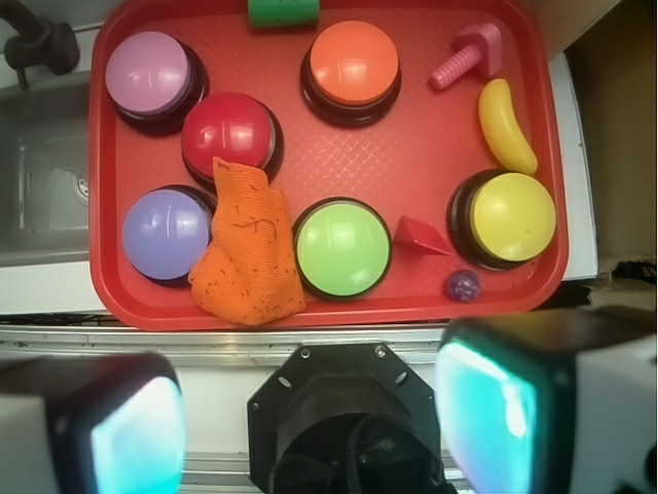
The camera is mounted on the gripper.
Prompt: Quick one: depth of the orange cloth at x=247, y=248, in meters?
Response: The depth is 0.235 meters.

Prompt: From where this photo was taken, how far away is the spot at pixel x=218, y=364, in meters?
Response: The camera is 0.285 meters from the spot at pixel x=218, y=364.

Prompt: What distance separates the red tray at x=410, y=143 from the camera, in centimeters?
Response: Its depth is about 29.8 centimeters.

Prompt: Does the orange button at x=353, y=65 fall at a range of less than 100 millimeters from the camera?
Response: no

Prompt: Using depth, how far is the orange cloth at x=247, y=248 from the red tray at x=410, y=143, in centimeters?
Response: Around 17.4 centimeters.

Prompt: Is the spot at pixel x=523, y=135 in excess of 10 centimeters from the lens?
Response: yes

